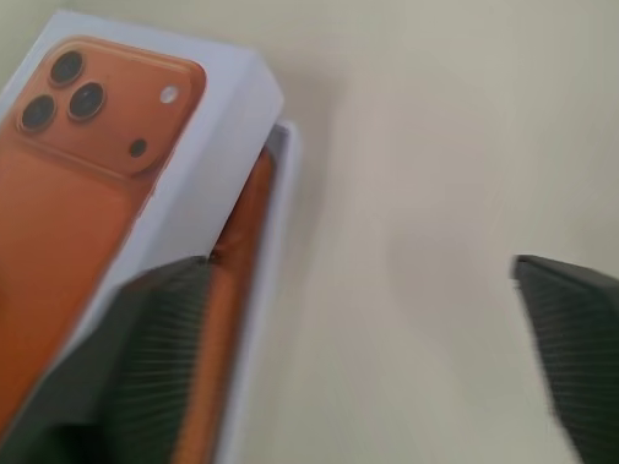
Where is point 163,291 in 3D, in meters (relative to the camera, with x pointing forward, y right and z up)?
(0.076, -0.023, -0.009)

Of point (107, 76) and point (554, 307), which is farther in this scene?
point (107, 76)

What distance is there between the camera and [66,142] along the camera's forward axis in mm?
134

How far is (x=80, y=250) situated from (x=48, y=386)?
0.213 feet

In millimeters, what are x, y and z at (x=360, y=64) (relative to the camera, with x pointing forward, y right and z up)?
(160, 17, 56)

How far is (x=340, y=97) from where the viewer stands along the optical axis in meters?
0.156

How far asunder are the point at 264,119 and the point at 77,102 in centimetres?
5.3

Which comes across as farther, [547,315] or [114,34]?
[114,34]

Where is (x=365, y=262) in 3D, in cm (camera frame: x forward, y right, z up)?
(13.7, 1.6, -0.9)

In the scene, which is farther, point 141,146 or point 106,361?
point 141,146

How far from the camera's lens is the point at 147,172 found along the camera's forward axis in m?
0.125

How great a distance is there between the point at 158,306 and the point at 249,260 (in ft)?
0.212

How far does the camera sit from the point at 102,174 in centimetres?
12.7

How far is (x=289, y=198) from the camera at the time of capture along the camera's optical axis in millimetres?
145

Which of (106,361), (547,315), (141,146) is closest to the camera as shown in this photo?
(106,361)

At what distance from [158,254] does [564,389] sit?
9.3 cm

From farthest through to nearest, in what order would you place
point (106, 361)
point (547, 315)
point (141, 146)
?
point (141, 146)
point (547, 315)
point (106, 361)

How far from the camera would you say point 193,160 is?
12.3 centimetres

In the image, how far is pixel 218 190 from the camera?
132 millimetres

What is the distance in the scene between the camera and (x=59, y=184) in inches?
5.11

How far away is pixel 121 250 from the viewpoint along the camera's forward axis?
4.69 inches
